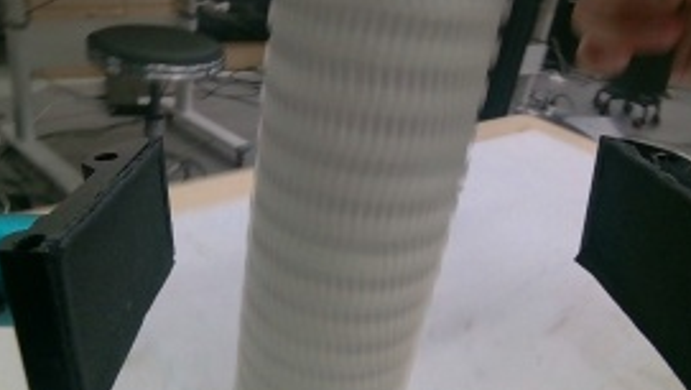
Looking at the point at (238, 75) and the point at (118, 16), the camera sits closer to the point at (118, 16).
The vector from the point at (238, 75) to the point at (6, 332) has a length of 98.8in.
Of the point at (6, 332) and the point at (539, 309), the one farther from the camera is the point at (539, 309).
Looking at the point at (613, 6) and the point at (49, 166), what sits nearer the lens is the point at (613, 6).
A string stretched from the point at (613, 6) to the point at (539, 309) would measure 9.7in.
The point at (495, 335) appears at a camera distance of 14.8in.
